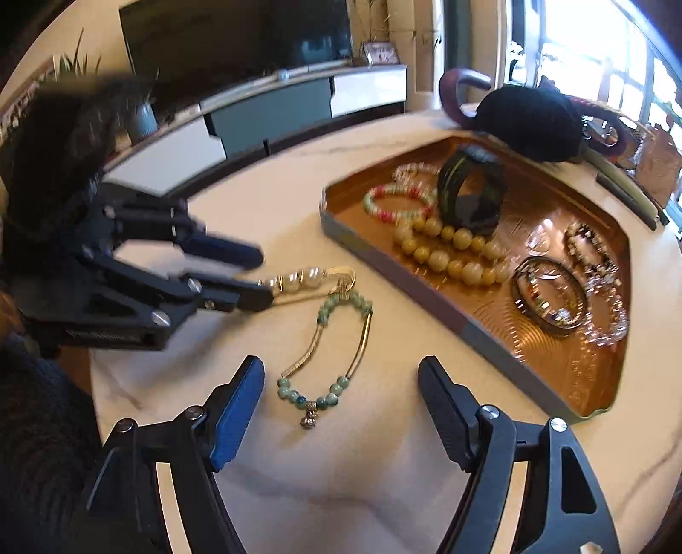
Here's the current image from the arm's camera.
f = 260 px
Where in the image do you see a TV cabinet, and how far from the camera (in millimeters)?

<299, 107>, 971 millimetres

What's the distance to the spot at pixel <501, 294> from the camera position in millimeters? Answer in a sentence.

The depth of the spot at pixel <501, 294> is 146 millimetres.

From the camera, how far is the tray seen at <460, 328> in millimeters? Answer in a sentence.

The range from the camera to the tray seen at <460, 328> is 128 millimetres.

Along the viewing direction, how far away is the spot at pixel <199, 362> in millimeters? Answer in a sentence.

Seen from the camera, the spot at pixel <199, 362> lies at a depth of 137 millimetres.

